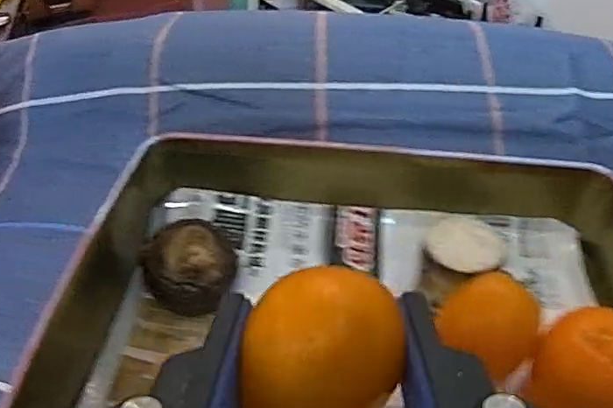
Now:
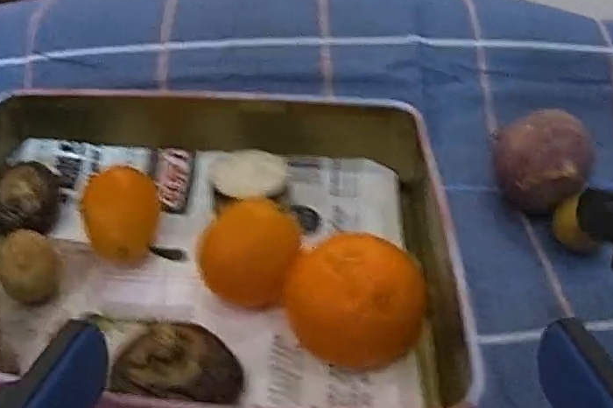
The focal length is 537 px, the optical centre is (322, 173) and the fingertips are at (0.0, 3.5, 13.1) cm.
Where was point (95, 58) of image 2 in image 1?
[237, 93]
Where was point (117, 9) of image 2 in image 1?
[258, 40]
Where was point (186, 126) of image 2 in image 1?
[370, 181]
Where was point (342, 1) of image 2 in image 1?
[500, 48]
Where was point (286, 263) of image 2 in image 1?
[533, 339]
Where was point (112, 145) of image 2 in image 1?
[283, 200]
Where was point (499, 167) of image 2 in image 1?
out of view
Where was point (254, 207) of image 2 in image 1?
[495, 283]
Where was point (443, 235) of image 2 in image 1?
out of view
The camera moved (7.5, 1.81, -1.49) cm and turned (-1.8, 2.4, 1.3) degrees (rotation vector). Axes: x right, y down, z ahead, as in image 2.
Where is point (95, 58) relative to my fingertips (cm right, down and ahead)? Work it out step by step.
Same point in image 1: (237, 93)
Lens distortion: too large to triangulate
Depth by eye ≈ 28.4 cm
Right of the camera ≈ -13.1 cm
Down from the camera ≈ -6.7 cm
From the fingertips = (right, down, depth) − fingertips = (-13.1, -6.7, 28.4) − (0.0, 3.5, 13.1) = (-13.1, -10.2, 15.3) cm
Would closing now pinch that exact spot? no
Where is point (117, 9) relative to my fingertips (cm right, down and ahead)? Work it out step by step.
Same point in image 1: (258, 40)
Lens distortion: too large to triangulate
Depth by eye ≈ 29.6 cm
Right of the camera ≈ -12.3 cm
Down from the camera ≈ -9.9 cm
From the fingertips = (right, down, depth) − fingertips = (-12.3, -9.9, 29.6) − (0.0, 3.5, 13.1) = (-12.3, -13.4, 16.5) cm
Would closing now pinch that exact spot? no
